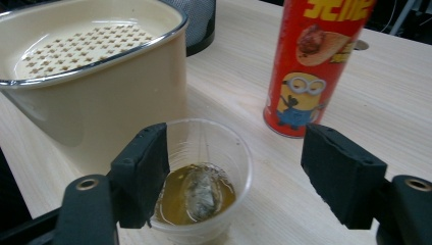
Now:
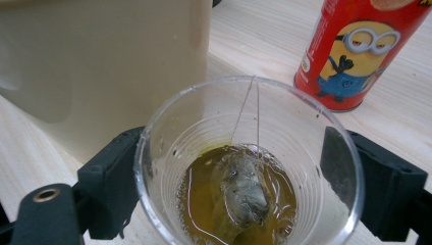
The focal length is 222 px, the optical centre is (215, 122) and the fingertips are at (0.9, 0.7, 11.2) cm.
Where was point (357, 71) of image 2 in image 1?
[302, 107]
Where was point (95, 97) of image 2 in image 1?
[101, 130]
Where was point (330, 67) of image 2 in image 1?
[283, 103]
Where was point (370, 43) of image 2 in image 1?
[305, 87]
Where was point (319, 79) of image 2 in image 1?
[277, 112]
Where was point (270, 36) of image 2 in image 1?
[248, 74]
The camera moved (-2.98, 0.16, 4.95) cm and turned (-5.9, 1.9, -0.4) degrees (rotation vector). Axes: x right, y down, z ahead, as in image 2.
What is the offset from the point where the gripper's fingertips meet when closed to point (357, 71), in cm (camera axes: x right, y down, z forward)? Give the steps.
Match in image 1: (302, 107)
Lens distortion: small
Corrected for the turn = (302, 107) rotated by (5.9, -1.9, 0.4) degrees = (295, 85)
Parallax in x = 295 − 357 = -62 px
Pixels from centre = 295 − 215 = 80 px
Depth = (focal length × move right − pixels from centre × move ahead) / parallax = (222 × (-2.98) − 80 × 4.95) / (-62) = (-661.56 − 396) / (-62) = -1057.56 / (-62) = 17.1 cm
Right of the camera = (x − centre x) × depth / focal length = (357 − 215) × 17.1 / 222 = 10.9 cm
Down from the camera = (y − centre y) × depth / focal length = (71 − 122) × 17.1 / 222 = -3.9 cm
Offset = (right, down, depth) − fingertips = (10.9, -3.9, 17.1) − (0.9, 0.7, 11.2) = (10.0, -4.6, 5.9) cm
Would the fingertips close on that exact spot? no
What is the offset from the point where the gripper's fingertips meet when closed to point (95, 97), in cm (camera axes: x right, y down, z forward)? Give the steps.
Match in image 1: (101, 130)
Lens distortion: small
Corrected for the turn = (101, 130) rotated by (5.9, -1.9, 0.4) degrees = (91, 106)
Parallax in y = 106 − 97 = 9 px, too small to triangulate
Depth by eye ≈ 10.7 cm
Right of the camera = (x − centre x) × depth / focal length = (95 − 215) × 10.7 / 222 = -5.8 cm
Down from the camera = (y − centre y) × depth / focal length = (97 − 122) × 10.7 / 222 = -1.2 cm
Offset = (right, down, depth) − fingertips = (-5.8, -1.2, 10.7) − (0.9, 0.7, 11.2) = (-6.7, -1.9, -0.5) cm
Would the fingertips close on that exact spot? no
